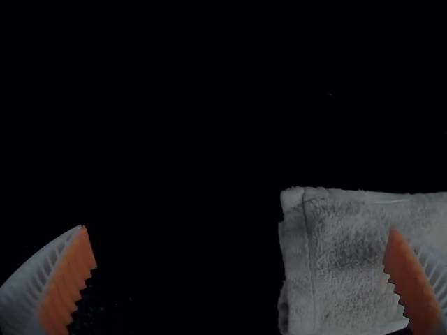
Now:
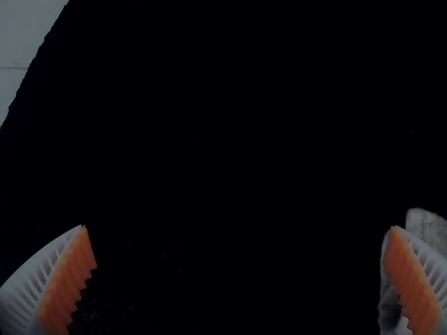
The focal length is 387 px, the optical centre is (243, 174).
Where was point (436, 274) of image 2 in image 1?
on the gripper
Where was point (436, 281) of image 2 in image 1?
on the gripper
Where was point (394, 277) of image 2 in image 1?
on the gripper
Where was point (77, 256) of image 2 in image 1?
on the gripper
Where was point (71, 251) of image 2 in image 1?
on the gripper
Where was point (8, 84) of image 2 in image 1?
out of view
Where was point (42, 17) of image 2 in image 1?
out of view
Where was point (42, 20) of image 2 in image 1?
out of view
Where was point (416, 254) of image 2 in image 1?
on the gripper
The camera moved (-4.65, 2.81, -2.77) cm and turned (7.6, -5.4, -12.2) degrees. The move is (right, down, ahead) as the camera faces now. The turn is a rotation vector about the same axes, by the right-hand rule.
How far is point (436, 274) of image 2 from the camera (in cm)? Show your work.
Same point in image 1: it moves with the camera, so can't triangulate
Depth ≈ 9.2 cm
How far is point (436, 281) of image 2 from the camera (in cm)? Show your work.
Same point in image 1: it moves with the camera, so can't triangulate
Depth ≈ 9.0 cm
